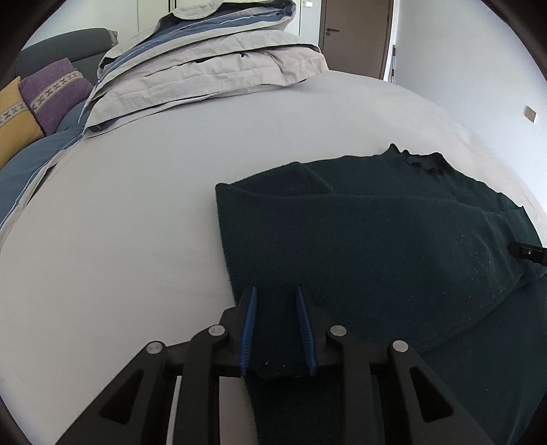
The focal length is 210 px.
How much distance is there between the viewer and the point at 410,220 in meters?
0.152

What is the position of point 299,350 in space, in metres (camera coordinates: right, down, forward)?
(0.013, 0.060, 0.101)

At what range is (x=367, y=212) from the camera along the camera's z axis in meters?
0.155

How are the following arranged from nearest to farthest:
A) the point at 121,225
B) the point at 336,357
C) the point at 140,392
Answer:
the point at 140,392 → the point at 336,357 → the point at 121,225

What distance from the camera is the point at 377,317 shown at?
0.354ft

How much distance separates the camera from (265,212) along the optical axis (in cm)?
15.5

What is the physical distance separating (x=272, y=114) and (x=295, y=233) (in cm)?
27.1

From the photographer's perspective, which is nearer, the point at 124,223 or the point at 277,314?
the point at 277,314

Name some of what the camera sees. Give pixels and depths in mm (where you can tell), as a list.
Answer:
- brown door [356, 34]
- pale bed sheet [137, 205]: 178 mm
- dark green sweater [393, 240]: 140 mm

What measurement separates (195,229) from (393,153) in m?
0.251

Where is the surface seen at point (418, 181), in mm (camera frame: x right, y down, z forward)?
(171, -66, 200)

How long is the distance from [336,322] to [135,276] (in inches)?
5.53

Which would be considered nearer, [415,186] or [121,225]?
[121,225]

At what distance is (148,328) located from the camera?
107mm

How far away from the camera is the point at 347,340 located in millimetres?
72

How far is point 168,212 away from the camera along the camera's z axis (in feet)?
0.559

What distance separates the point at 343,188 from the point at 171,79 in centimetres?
49.0

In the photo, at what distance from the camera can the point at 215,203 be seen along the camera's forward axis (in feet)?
0.579
